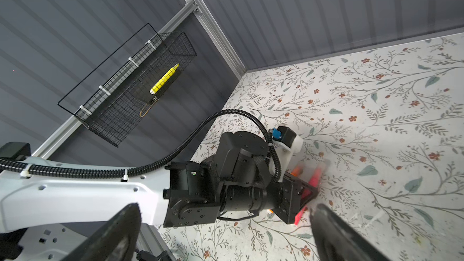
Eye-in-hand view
Question: How far ahead of the fingertips is the held pen at column 315, row 176, measured along the gripper's pointing direction? Reply in plain English.
Answer: The approach-axis offset between the TCP and the held pen at column 315, row 176 is 22.7 centimetres.

Question: Where's the held pen at column 315, row 176 relative to the claw, left or right? Reply in plain English.
Answer: To line up with the held pen at column 315, row 176, the gripper must shift right.

